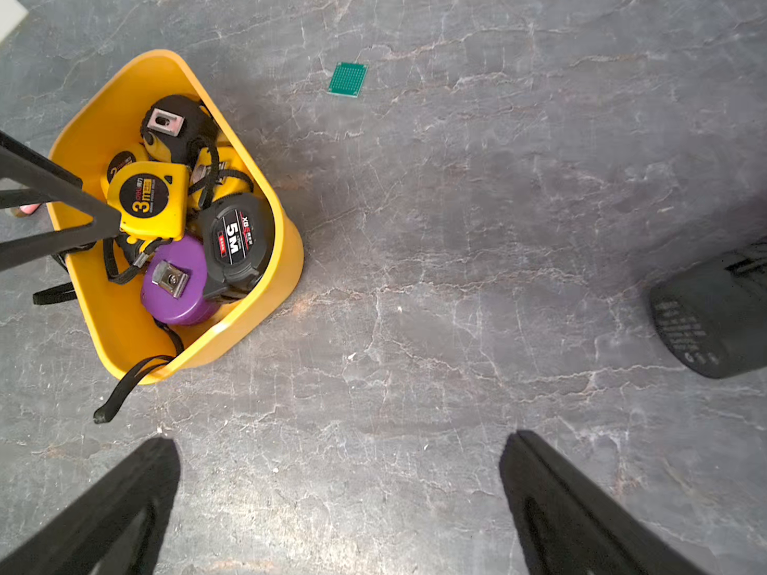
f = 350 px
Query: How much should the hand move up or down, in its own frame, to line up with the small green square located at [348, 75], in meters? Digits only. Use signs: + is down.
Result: -0.089
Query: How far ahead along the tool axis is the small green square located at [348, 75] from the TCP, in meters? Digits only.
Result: 0.287
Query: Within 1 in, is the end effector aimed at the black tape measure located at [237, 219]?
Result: No
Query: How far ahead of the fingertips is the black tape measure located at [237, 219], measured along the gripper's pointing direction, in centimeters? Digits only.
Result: 18.9
